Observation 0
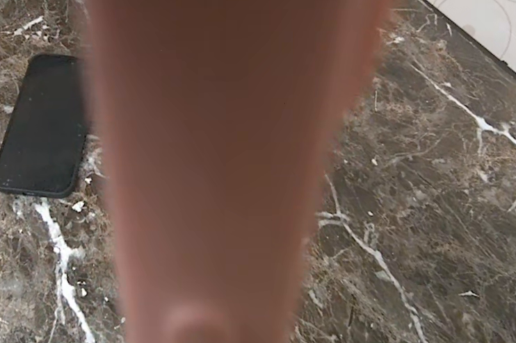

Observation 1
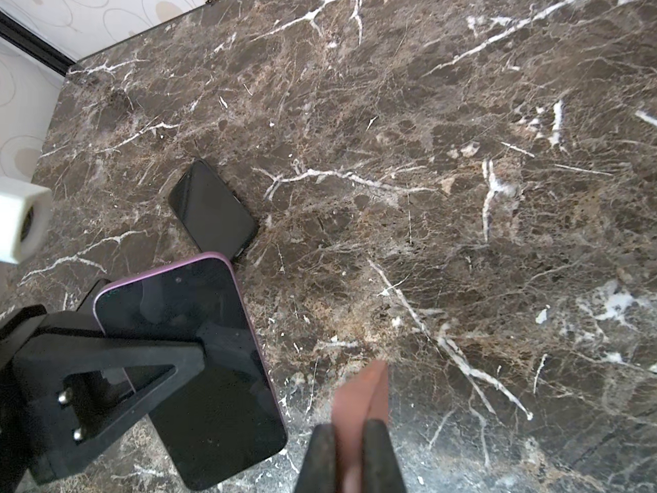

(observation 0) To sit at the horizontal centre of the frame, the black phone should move right.
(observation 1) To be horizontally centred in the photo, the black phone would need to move right.
